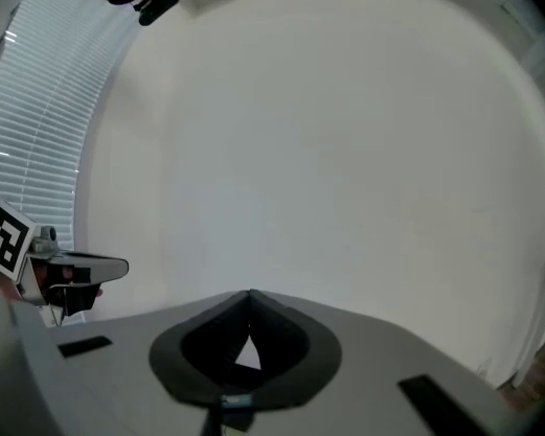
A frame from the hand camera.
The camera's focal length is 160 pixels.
From the spot at pixel (294, 74), how far is the spot at pixel (388, 209), in millimeters?

501

How far away from the viewer does the spot at pixel (280, 279) sit, in millimeters?

410

Say the depth of the spot at pixel (223, 184). (Unit: millimeters)

459

how far between the spot at pixel (280, 279) and the spot at pixel (132, 268)
(Unit: millimeters)

476

